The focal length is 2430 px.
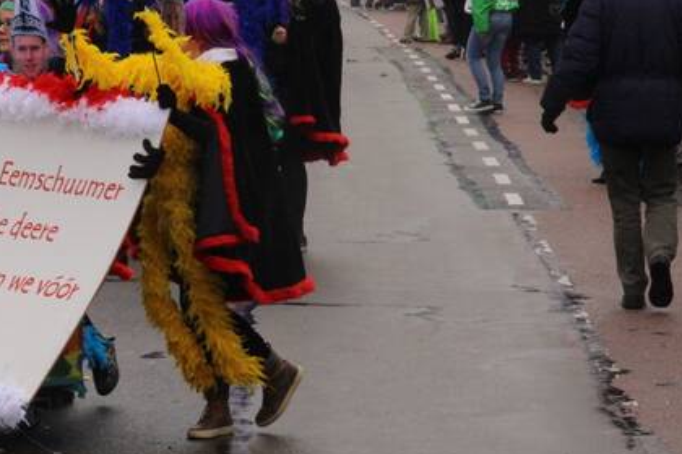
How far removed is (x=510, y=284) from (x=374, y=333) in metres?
1.80

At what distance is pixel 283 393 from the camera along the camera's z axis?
9637 millimetres

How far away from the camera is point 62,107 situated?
944cm

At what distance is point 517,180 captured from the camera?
18.6 meters

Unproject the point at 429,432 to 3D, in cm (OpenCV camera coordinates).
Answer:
(36, 83, 980)

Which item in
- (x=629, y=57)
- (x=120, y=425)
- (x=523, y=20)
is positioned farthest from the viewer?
(x=523, y=20)

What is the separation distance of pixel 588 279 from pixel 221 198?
5.20 meters

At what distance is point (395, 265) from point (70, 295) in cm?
540

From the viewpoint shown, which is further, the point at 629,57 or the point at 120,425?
the point at 629,57

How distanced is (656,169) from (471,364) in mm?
2129

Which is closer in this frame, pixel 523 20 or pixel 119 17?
pixel 119 17

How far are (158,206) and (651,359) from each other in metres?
3.20

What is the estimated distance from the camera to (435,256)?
583 inches

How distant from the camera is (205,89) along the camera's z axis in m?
9.12

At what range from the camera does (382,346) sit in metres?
11.8

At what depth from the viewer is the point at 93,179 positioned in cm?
932

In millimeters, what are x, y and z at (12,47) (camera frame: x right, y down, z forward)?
(-1346, -735, 9879)

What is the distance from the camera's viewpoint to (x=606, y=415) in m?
10.2

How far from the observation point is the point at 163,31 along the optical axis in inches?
367

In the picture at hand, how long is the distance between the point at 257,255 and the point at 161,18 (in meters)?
1.46

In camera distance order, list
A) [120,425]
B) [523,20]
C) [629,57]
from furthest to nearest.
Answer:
1. [523,20]
2. [629,57]
3. [120,425]

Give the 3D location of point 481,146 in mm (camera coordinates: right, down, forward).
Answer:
(1210, -694, 21003)
